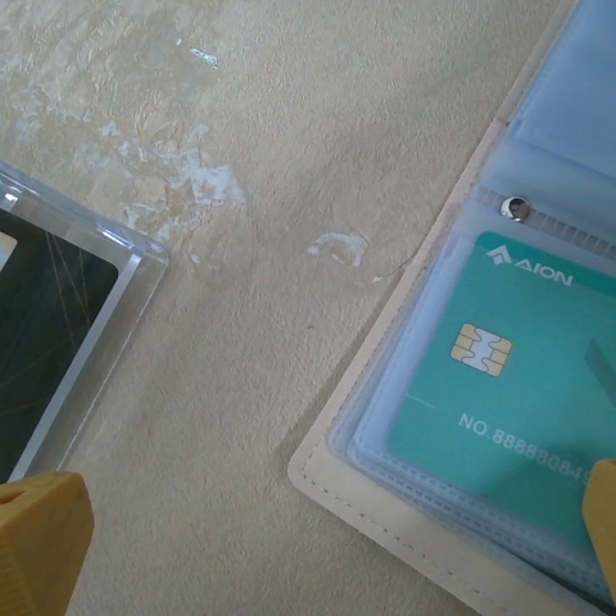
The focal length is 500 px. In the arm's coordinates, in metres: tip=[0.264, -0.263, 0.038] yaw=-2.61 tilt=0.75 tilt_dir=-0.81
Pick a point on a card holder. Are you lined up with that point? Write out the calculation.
Card holder: pixel (324, 460)
Spot straight below the gripper: (352, 479)
Error right in the picture: about -0.007 m
Error up in the picture: about 0.004 m
Picture right, in the arm's axes = (cos(yaw), sin(yaw)) = (cos(-2.61), sin(-2.61)) = (-0.862, -0.507)
Picture up, in the arm's axes = (-sin(yaw), cos(yaw)) = (0.507, -0.862)
Move = error right * picture right + error up * picture up = -0.007 * (-0.862, -0.507) + 0.004 * (0.507, -0.862) = (0.008, 0.000) m
New position = tip + move = (0.264, -0.263) + (0.008, 0.000) = (0.272, -0.263) m
Length of the move = sqrt(0.008^2 + 0.000^2) = 0.008 m
Lined up (within 0.02 m)? 0.008 < 0.02, so yes
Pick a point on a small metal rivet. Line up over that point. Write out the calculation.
Small metal rivet: pixel (515, 205)
Spot straight below the gripper: (352, 479)
Error right in the picture: about 0.041 m
Error up in the picture: about 0.063 m
Picture right, in the arm's axes = (cos(yaw), sin(yaw)) = (cos(-2.61), sin(-2.61)) = (-0.862, -0.507)
Picture up, in the arm's axes = (-sin(yaw), cos(yaw)) = (0.507, -0.862)
Move = error right * picture right + error up * picture up = 0.041 * (-0.862, -0.507) + 0.063 * (0.507, -0.862) = (-0.003, -0.075) m
New position = tip + move = (0.264, -0.263) + (-0.003, -0.075) = (0.261, -0.338) m
Length of the move = sqrt((-0.003)^2 + (-0.075)^2) = 0.075 m
Lined up already (within 0.02 m)? 0.075 >= 0.02, so no
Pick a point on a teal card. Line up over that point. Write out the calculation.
Teal card: pixel (539, 371)
Spot straight below the gripper: (352, 479)
Error right in the picture: about 0.041 m
Error up in the picture: about 0.023 m
Picture right, in the arm's axes = (cos(yaw), sin(yaw)) = (cos(-2.61), sin(-2.61)) = (-0.862, -0.507)
Picture up, in the arm's axes = (-sin(yaw), cos(yaw)) = (0.507, -0.862)
Move = error right * picture right + error up * picture up = 0.041 * (-0.862, -0.507) + 0.023 * (0.507, -0.862) = (-0.024, -0.041) m
New position = tip + move = (0.264, -0.263) + (-0.024, -0.041) = (0.240, -0.304) m
Length of the move = sqrt((-0.024)^2 + (-0.041)^2) = 0.048 m
Lined up already (within 0.02 m)? 0.048 >= 0.02, so no
